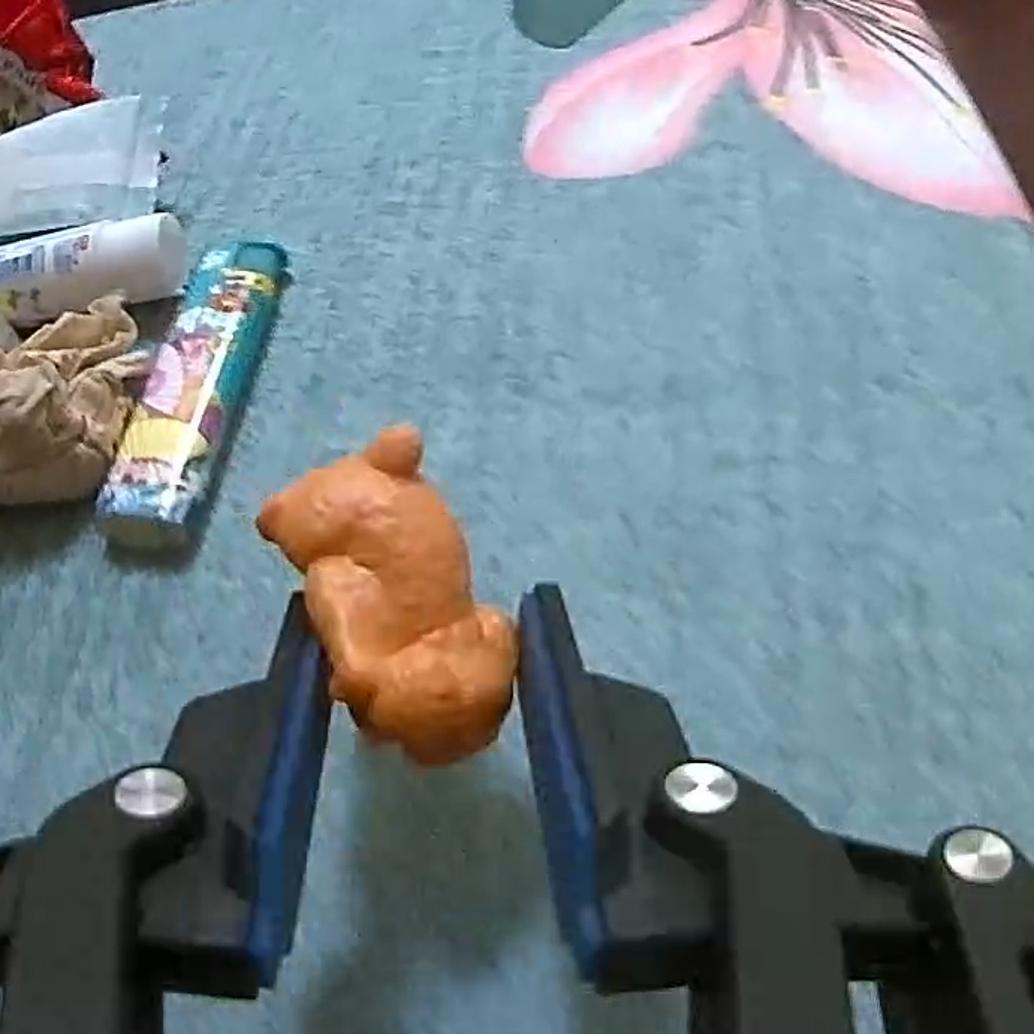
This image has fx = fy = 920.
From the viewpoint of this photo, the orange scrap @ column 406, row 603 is 11.4 cm away.
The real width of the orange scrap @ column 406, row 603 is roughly 2.2 cm.
